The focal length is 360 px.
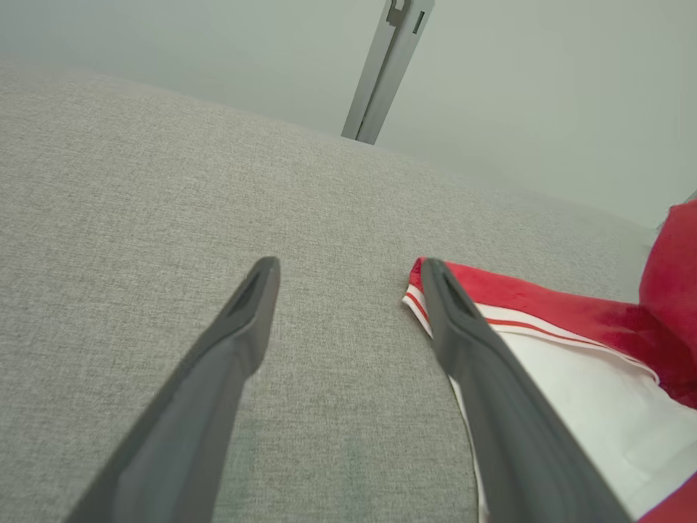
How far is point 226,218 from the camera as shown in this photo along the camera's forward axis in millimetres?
233

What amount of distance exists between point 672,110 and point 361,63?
0.751 m

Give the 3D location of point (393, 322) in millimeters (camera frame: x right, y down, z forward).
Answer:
(28, 37, 219)

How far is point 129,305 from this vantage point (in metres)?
0.170

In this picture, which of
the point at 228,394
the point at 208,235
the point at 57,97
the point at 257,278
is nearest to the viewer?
the point at 228,394

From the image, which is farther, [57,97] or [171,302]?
[57,97]

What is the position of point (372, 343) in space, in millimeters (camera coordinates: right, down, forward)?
(14, 46, 203)

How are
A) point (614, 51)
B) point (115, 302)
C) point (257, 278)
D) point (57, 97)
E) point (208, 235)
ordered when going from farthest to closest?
1. point (614, 51)
2. point (57, 97)
3. point (208, 235)
4. point (115, 302)
5. point (257, 278)

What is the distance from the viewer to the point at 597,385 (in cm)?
22.6

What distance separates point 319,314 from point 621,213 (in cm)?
114.4

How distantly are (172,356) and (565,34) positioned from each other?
2.753ft

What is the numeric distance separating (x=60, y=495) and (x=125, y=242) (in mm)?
123

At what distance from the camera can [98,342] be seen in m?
0.153

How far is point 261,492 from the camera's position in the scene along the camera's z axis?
13.9 cm

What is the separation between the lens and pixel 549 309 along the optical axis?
0.257 metres

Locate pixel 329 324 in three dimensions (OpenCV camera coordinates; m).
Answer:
(-0.010, 0.035, 0.202)

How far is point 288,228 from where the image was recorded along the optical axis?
24.6 cm

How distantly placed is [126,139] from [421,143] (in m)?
0.624

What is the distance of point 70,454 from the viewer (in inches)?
4.91

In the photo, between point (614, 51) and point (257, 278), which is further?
point (614, 51)

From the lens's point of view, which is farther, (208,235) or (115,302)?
(208,235)

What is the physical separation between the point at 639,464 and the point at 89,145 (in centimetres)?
40.2

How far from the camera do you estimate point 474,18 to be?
0.603 meters
